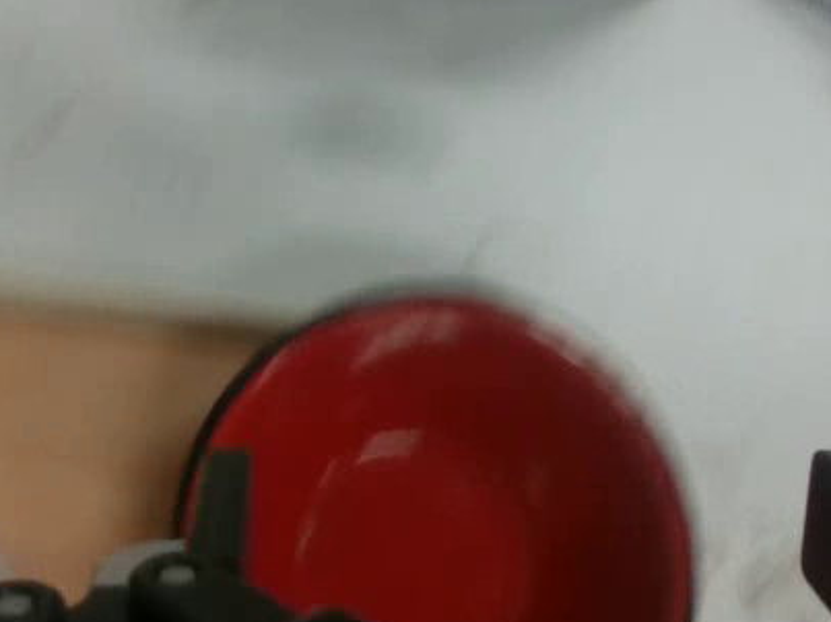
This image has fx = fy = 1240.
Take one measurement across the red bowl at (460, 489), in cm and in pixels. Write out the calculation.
True size ~ 14.8 cm
Edges: (231, 386), (691, 584)
Size in pixels = sqrt((691 - 231)**2 + (584 - 386)**2) = 501 px
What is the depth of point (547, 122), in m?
0.486
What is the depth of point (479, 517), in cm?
42.0
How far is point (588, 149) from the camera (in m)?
0.484
